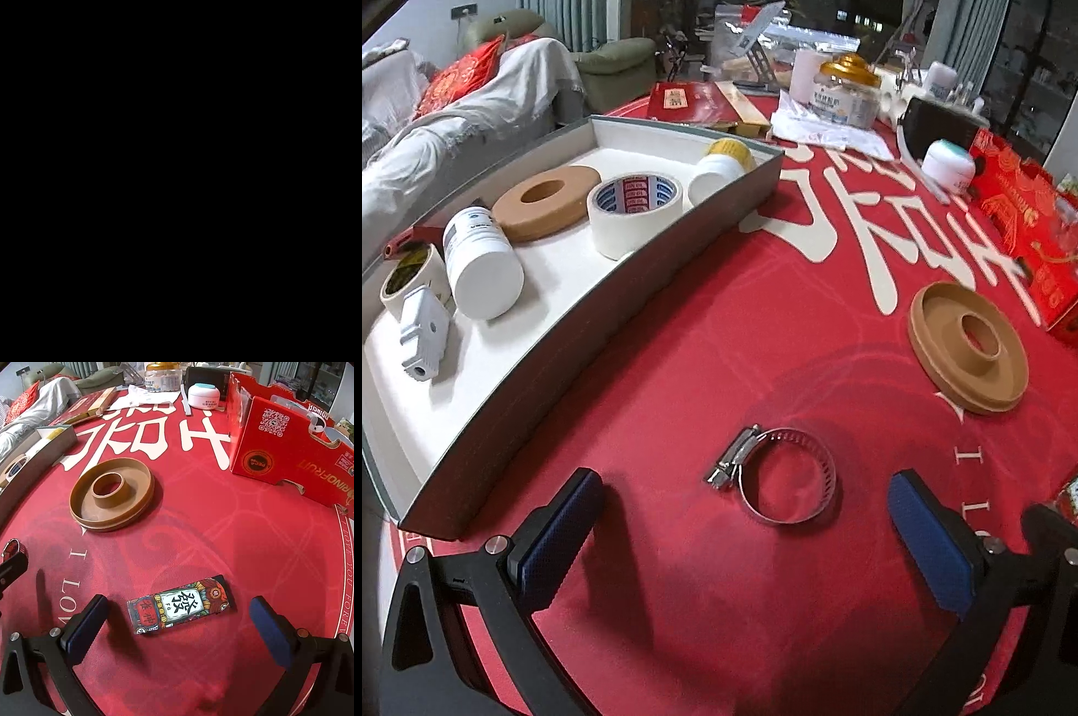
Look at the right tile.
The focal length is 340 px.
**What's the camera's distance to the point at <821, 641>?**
3.3 inches

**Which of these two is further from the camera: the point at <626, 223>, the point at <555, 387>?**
the point at <626, 223>

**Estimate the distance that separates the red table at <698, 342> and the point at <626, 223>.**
2.7 inches

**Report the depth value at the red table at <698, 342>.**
5.9 inches

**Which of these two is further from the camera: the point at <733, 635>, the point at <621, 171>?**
the point at <621, 171>

